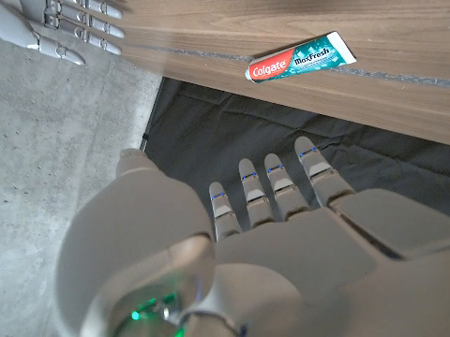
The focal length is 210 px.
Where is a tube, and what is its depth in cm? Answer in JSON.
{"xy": [303, 57], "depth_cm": 28.5}
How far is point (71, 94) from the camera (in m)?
0.753
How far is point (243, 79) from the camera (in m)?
0.532
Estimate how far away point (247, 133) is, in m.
0.689
